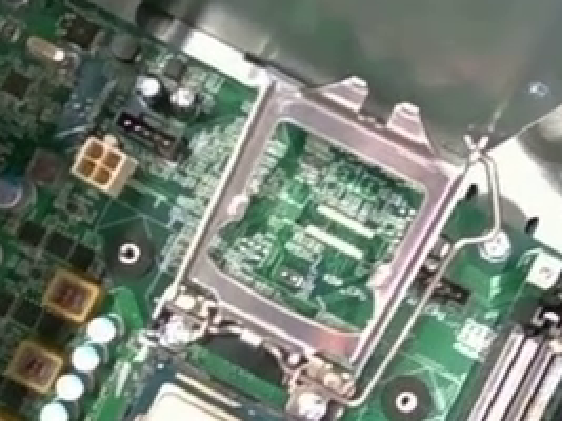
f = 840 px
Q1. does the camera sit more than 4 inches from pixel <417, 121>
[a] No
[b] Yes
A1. [b] Yes

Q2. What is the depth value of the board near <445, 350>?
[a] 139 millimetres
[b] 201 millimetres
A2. [b] 201 millimetres

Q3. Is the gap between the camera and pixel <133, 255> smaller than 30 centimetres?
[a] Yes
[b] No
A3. [a] Yes

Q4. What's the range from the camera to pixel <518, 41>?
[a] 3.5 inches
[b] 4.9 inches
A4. [b] 4.9 inches

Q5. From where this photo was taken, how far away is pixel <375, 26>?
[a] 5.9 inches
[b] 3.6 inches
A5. [a] 5.9 inches

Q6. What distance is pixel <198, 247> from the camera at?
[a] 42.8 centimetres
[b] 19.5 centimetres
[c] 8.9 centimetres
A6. [b] 19.5 centimetres

